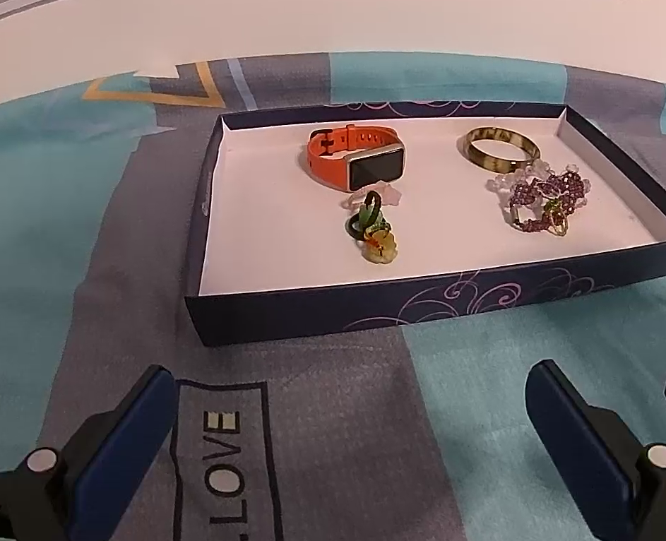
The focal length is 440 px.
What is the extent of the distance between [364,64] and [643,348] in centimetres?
32.5

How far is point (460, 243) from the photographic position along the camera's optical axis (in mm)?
237

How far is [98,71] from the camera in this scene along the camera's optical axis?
35.2cm

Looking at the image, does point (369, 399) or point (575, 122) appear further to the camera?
point (575, 122)

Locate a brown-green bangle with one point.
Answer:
[501, 147]

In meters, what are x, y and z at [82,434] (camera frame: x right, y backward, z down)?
(-0.053, -0.075, 0.035)

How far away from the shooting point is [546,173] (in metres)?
0.268

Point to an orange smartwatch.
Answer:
(356,155)

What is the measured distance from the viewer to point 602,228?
0.811ft

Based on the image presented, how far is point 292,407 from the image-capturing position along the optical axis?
0.169m

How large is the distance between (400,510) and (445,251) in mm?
141

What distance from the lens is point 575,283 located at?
198 millimetres

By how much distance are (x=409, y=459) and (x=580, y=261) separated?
0.123 m

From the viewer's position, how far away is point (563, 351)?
0.184m

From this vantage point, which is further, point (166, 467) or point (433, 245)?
point (433, 245)

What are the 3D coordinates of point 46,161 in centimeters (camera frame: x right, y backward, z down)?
(-26.7, -33.0, -9.6)

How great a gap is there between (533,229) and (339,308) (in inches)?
5.50

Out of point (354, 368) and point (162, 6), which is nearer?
point (354, 368)

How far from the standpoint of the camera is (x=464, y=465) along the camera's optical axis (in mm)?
148

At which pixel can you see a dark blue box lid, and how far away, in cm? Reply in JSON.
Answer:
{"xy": [662, 205], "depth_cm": 23.3}
